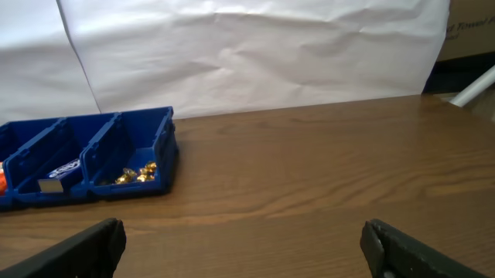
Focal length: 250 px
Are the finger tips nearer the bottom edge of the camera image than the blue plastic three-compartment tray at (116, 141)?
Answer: yes
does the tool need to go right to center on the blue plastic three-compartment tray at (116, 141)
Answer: no
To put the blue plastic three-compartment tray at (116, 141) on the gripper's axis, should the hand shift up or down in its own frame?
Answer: down
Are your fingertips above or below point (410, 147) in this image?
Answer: below
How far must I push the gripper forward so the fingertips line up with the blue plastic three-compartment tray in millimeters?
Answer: 296
